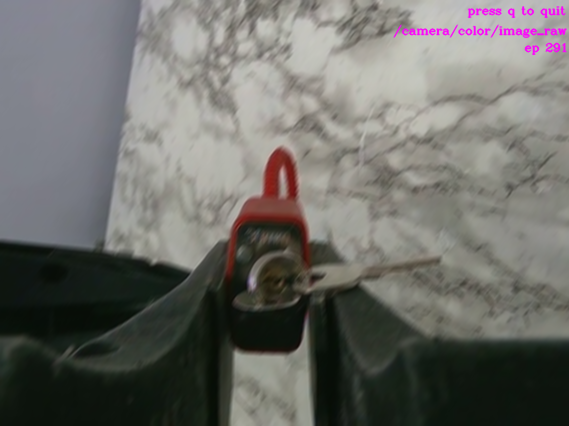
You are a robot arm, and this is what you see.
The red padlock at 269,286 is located 0.034 m from the end effector's fingertips.
